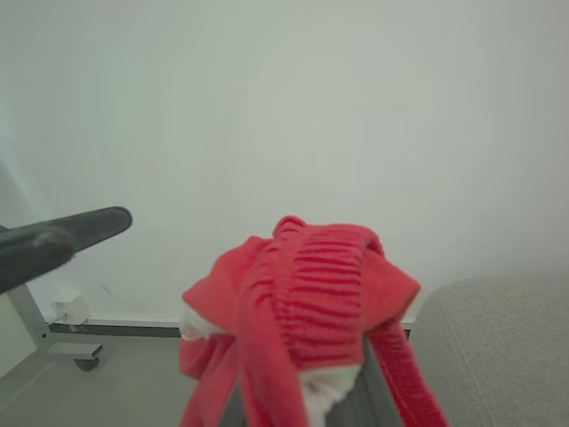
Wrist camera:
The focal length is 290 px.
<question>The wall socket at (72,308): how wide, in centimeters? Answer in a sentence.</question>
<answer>The wall socket at (72,308) measures 10.2 cm across.</answer>
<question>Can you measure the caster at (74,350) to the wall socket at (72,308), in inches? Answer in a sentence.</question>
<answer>From the caster at (74,350) to the wall socket at (72,308) it is 6.1 in.</answer>
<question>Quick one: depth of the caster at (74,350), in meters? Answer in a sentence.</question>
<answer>In this image, the depth of the caster at (74,350) is roughly 0.795 m.</answer>
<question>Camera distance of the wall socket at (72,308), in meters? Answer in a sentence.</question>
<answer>The estimated depth of the wall socket at (72,308) from the camera is 0.881 m.</answer>
